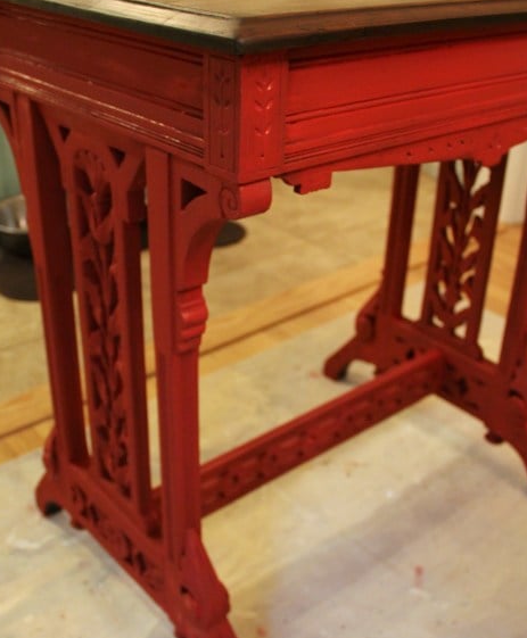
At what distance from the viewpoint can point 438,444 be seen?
65.7 inches

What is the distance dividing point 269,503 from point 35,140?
77 cm

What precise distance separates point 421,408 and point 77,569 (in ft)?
2.67

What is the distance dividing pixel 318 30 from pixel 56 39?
1.16ft

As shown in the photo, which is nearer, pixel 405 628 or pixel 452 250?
pixel 405 628

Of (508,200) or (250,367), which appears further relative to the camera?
(508,200)

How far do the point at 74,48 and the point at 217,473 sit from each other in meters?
0.68

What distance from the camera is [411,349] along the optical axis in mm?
1718

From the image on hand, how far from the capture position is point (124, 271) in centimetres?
105

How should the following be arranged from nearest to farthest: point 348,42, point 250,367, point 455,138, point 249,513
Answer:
point 348,42 → point 455,138 → point 249,513 → point 250,367

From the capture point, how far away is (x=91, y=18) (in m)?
0.82

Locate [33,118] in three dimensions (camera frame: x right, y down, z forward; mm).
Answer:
(-297, -259, 1069)

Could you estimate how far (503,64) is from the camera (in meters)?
0.99

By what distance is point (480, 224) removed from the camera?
1.51 meters

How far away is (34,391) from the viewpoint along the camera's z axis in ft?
5.81

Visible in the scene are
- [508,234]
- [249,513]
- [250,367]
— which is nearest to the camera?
[249,513]

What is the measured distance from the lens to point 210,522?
146 cm

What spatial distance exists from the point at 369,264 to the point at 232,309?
49 cm

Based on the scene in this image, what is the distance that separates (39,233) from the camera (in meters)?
1.16

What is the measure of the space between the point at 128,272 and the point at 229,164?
0.34m

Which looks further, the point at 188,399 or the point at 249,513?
the point at 249,513

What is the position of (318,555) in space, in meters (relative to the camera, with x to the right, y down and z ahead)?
(0.09, 0.40, 1.38)

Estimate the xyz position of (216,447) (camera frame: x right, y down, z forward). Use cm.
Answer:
(-9, 26, 164)
